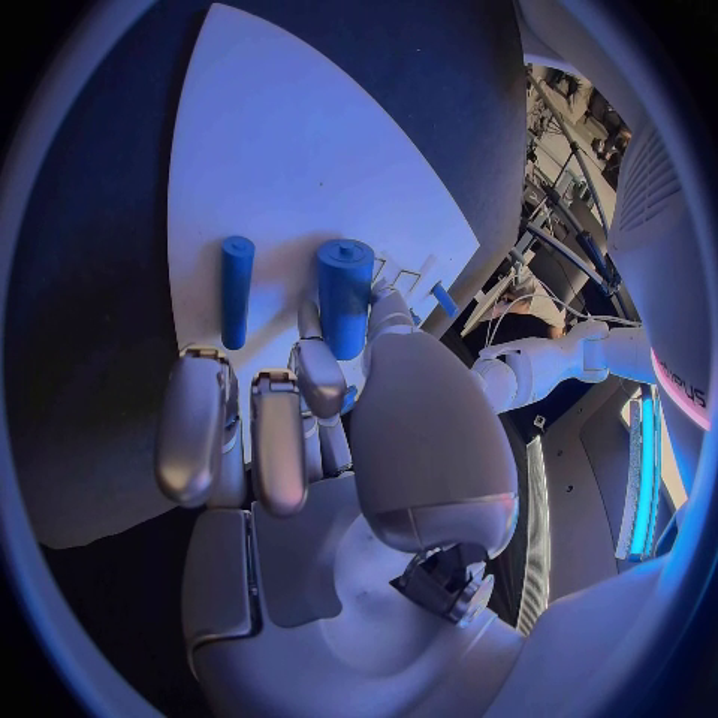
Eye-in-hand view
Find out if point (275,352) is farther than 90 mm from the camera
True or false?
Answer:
true
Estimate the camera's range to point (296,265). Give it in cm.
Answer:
roughly 11.1 cm
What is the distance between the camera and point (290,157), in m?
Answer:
roughly 0.067 m
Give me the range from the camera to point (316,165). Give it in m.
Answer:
roughly 0.076 m
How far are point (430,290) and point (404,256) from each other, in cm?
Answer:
roughly 10.9 cm
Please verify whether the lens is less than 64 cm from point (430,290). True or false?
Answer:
true
